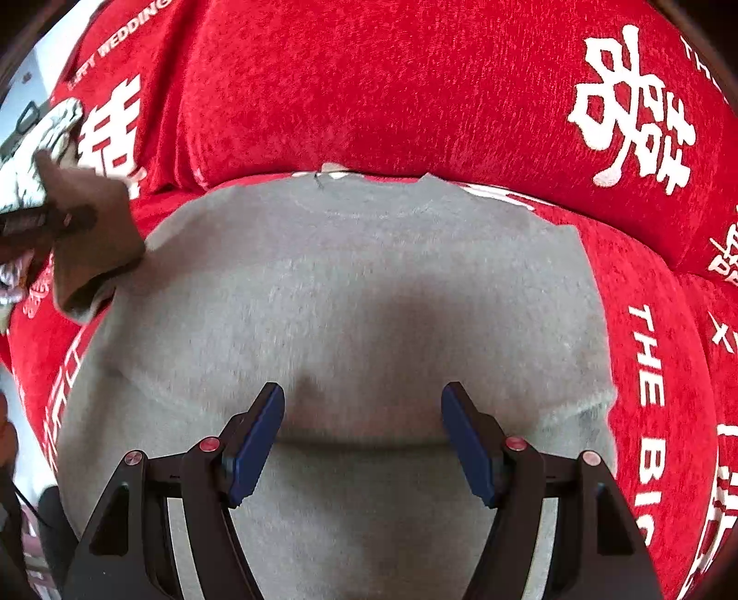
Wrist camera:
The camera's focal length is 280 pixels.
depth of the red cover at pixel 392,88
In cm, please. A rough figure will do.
20 cm or so.
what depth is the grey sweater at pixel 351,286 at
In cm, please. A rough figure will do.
The camera is 18 cm from the grey sweater at pixel 351,286.
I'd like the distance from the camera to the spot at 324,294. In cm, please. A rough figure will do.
I'd estimate 18 cm.
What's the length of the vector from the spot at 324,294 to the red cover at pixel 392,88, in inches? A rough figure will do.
Best guess: 8 in.
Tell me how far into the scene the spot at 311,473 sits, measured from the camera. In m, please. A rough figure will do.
It's roughly 0.12 m from the lens.
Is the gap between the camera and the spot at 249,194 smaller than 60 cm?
yep
